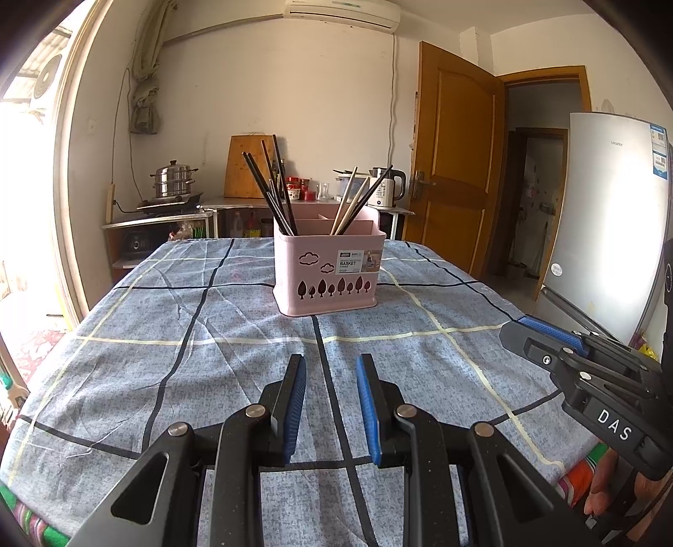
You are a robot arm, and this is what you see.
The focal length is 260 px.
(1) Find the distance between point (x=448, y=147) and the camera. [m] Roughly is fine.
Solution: 1.35 m.
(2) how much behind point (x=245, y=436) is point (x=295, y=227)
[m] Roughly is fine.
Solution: 0.26 m.
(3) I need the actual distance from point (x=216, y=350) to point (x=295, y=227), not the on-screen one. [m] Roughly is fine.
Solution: 0.18 m.
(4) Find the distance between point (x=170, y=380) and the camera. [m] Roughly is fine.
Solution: 0.21 m.
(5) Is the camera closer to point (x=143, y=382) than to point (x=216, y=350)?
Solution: Yes.
